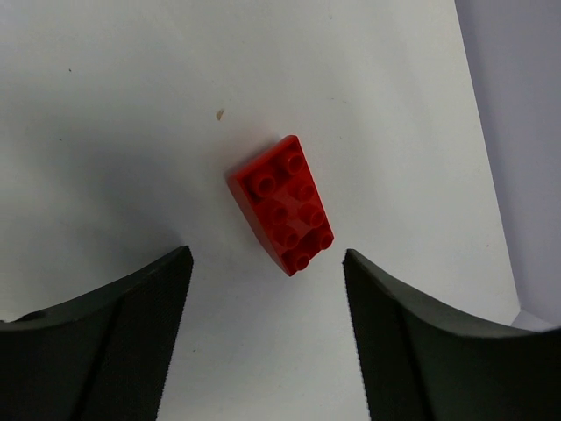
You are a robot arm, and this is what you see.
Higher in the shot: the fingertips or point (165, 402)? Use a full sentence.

In the shot, the fingertips appear higher than point (165, 402).

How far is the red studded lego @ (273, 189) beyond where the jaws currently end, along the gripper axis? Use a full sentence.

In the pointing direction, the distance still to close between the jaws and the red studded lego @ (273, 189) is 1.3 cm.

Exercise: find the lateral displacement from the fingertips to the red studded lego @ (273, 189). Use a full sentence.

The off-center distance of the red studded lego @ (273, 189) from the gripper centerline is 0.4 cm right.

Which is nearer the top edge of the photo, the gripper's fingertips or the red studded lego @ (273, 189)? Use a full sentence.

The red studded lego @ (273, 189) is nearer the top of the photo than the gripper's fingertips.

